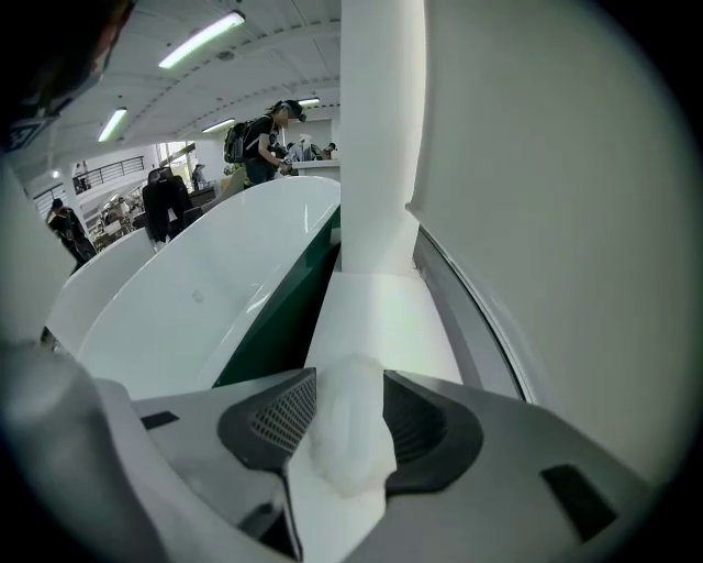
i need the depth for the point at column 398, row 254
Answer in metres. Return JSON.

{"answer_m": 0.415}

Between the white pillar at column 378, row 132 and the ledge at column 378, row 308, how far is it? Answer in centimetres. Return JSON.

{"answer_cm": 37.2}

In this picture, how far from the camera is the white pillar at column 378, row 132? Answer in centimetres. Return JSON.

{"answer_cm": 26.7}

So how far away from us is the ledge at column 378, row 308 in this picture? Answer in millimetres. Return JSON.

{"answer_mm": 348}

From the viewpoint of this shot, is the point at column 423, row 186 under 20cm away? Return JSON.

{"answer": false}

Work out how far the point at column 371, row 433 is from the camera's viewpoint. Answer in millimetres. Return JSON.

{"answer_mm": 169}

